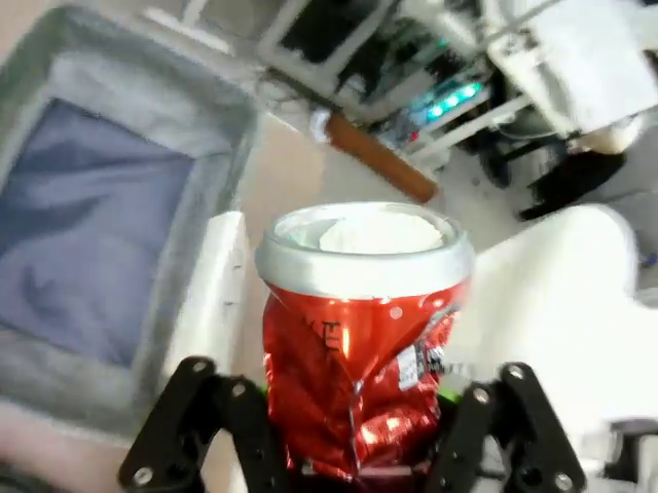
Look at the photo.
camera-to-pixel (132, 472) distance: 7.3 centimetres
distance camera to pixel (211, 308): 28.8 centimetres
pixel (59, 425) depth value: 19.0 centimetres
